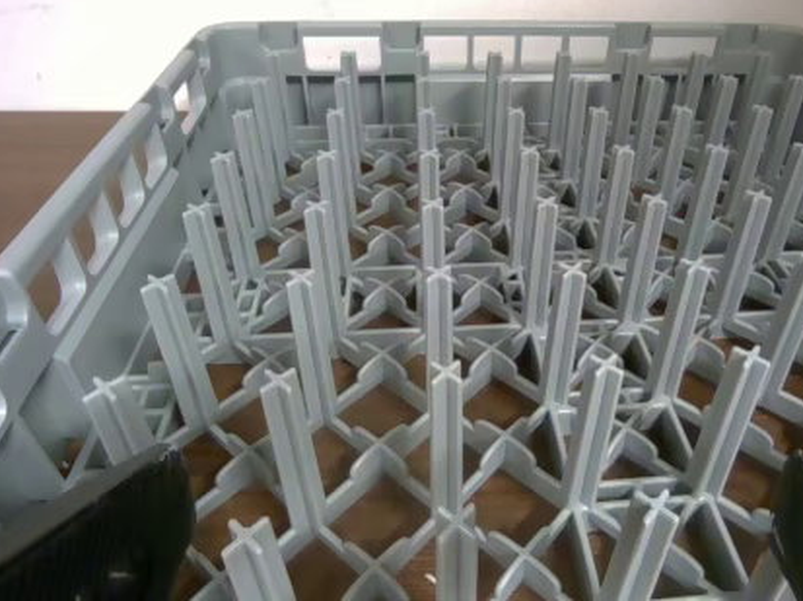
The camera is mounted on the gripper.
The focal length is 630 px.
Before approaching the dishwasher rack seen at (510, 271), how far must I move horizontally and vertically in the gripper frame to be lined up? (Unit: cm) 1.4 cm to the right, 9.7 cm down
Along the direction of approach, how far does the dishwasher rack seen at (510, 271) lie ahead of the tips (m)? 0.264 m
